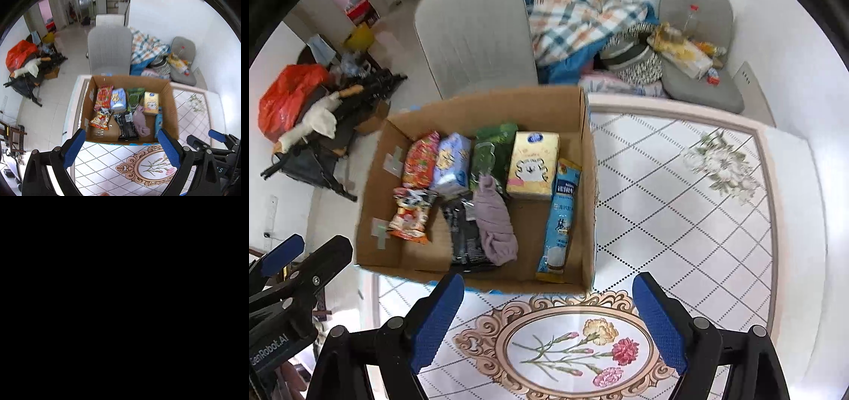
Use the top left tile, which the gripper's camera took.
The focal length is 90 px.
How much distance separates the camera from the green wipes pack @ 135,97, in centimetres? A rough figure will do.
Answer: 37 centimetres from the camera.
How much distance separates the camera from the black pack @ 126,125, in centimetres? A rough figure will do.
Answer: 35 centimetres from the camera.
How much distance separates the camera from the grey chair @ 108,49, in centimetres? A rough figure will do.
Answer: 68 centimetres from the camera.
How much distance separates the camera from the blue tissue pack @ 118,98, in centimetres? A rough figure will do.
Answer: 38 centimetres from the camera.
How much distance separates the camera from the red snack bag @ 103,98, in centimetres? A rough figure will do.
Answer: 37 centimetres from the camera.
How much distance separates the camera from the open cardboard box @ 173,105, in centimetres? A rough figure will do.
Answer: 31 centimetres from the camera.
